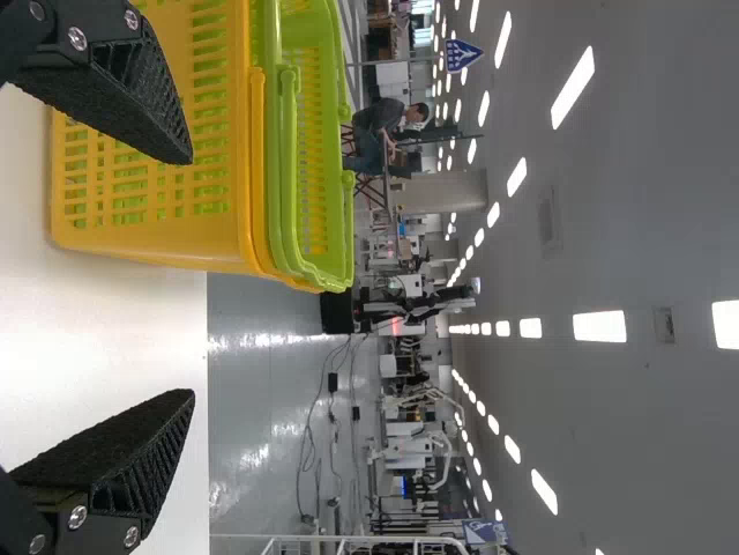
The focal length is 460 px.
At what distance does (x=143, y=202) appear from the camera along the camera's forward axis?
1.108 ft

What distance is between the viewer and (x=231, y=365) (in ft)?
7.753

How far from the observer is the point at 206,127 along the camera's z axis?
329mm

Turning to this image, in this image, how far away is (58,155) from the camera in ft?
1.181

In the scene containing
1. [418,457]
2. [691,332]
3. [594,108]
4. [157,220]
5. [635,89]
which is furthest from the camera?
[418,457]

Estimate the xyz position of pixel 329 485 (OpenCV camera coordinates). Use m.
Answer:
(-0.441, 2.062, 4.438)

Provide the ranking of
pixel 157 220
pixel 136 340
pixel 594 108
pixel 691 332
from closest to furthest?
pixel 157 220, pixel 136 340, pixel 691 332, pixel 594 108

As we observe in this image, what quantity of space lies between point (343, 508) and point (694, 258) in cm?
417.2

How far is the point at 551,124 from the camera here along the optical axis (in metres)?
5.225

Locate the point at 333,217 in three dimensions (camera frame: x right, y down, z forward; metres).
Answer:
(-0.050, -0.069, 0.549)

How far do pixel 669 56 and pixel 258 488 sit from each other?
3.783 metres

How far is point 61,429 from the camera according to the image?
37.2 centimetres

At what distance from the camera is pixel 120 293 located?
1.482ft

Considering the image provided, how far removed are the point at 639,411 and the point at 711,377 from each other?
3.324ft

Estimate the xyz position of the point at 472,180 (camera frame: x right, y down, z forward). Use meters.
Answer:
(1.515, -1.453, 7.032)

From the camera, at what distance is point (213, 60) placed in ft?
1.089

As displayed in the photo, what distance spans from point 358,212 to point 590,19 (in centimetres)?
382.3

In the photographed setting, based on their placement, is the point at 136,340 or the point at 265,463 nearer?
the point at 136,340

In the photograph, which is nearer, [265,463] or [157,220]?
[157,220]

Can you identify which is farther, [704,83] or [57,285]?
[704,83]

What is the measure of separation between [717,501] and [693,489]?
9.36 inches

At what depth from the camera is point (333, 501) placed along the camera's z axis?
14.415 feet

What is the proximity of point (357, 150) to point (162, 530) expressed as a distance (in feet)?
15.246
